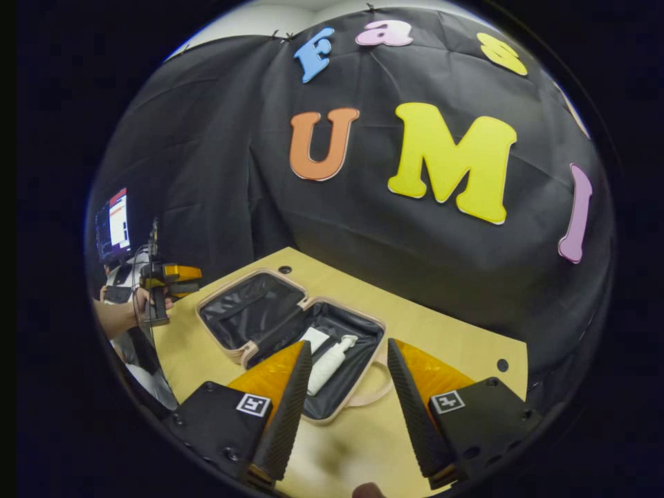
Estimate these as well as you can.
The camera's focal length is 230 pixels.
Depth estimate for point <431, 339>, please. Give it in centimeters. 52.5 cm
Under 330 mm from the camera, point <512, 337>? no
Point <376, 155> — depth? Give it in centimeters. 62.7 cm
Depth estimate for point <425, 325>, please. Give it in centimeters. 58.1 cm
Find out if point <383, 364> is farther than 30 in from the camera no
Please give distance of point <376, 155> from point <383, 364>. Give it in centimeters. 67.6 cm
